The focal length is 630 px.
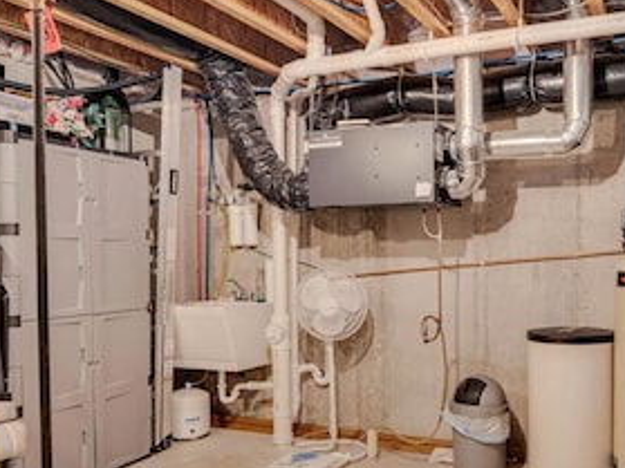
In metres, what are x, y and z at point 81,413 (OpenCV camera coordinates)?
(-1.20, 0.98, 3.64)

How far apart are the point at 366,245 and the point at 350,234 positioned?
0.44 ft

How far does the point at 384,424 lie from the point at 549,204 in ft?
5.73

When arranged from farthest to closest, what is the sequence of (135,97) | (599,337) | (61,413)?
(135,97) → (61,413) → (599,337)

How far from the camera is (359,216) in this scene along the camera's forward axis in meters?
4.12

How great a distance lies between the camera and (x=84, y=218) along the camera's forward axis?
371 centimetres

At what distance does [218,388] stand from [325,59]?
236 cm

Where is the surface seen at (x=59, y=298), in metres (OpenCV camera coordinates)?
(-1.26, 0.35, 3.56)

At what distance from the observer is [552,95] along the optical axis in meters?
3.21

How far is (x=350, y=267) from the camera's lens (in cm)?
414

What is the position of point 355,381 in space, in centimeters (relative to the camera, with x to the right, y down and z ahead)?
(30, 97, 409)

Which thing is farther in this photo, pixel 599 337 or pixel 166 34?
pixel 166 34

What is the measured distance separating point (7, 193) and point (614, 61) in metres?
3.08

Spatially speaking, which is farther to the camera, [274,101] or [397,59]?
[274,101]

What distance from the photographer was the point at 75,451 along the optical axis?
3.57m

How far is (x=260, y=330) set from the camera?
4186 millimetres

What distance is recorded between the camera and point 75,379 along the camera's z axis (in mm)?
3623

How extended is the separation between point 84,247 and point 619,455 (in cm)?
299

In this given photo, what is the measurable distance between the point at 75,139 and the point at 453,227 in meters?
2.15

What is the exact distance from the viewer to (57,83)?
4260 mm

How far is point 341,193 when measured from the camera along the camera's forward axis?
3559 millimetres

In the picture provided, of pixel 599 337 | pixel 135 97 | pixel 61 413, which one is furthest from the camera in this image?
pixel 135 97
